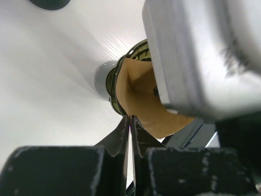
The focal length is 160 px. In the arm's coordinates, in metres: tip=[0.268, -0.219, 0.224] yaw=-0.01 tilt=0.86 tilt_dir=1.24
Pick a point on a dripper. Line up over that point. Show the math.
Dripper: pixel (122, 69)
Where the gripper would land: (97, 99)
Error right in the picture ~ -0.003 m
Error up in the picture ~ 0.045 m
Picture right, in the arm's axes = (cos(yaw), sin(yaw)) = (cos(-0.01), sin(-0.01)) = (1.000, -0.010)
Picture up, in the arm's axes = (-sin(yaw), cos(yaw)) = (0.010, 1.000)
Move = error right * picture right + error up * picture up = -0.003 * (1.000, -0.010) + 0.045 * (0.010, 1.000) = (-0.003, 0.045) m
Goal = tip + move = (0.268, -0.219) + (-0.003, 0.045) = (0.265, -0.174) m
Length of the move = sqrt((-0.003)**2 + 0.045**2) = 0.045 m
Lined up to begin with (within 0.02 m)? 0.045 >= 0.02, so no
